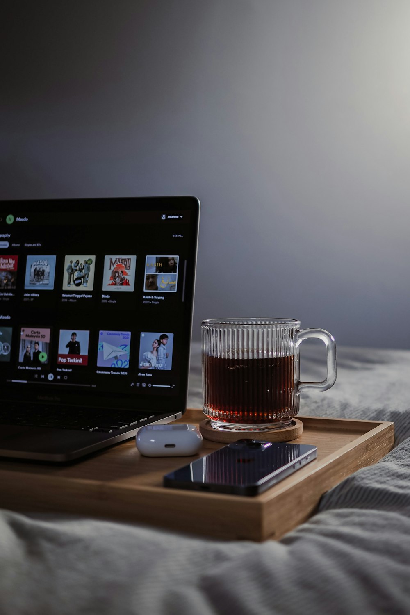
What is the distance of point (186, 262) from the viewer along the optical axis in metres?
0.83

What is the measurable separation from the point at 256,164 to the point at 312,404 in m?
1.61

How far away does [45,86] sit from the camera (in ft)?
8.31

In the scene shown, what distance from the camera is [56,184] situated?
2.61 meters

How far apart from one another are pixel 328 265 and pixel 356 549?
2017 mm

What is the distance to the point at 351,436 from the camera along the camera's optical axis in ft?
2.46

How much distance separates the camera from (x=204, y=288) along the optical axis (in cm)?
254

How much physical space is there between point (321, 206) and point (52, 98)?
1.26m

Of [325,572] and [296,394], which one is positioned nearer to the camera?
[325,572]

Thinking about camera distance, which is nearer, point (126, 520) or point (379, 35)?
point (126, 520)

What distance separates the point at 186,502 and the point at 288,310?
2.01 meters

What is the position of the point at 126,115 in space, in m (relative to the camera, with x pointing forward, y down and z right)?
(2.49, -0.82, -0.34)

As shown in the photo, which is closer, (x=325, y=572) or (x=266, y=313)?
(x=325, y=572)

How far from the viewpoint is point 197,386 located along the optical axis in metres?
1.21

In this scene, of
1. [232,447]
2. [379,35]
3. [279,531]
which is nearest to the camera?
[279,531]

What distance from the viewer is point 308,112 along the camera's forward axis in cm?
236

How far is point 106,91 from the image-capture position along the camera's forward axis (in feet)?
8.18

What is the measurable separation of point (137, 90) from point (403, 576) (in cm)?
239

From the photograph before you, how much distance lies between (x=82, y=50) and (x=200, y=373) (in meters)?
1.72

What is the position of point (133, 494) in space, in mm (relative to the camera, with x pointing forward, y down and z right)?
(500, 160, -61)

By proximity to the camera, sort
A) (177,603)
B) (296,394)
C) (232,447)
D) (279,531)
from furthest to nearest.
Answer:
(296,394) → (232,447) → (279,531) → (177,603)

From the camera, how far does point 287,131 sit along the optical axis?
2.39m

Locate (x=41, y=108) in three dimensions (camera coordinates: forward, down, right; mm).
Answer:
(2578, -884, -726)
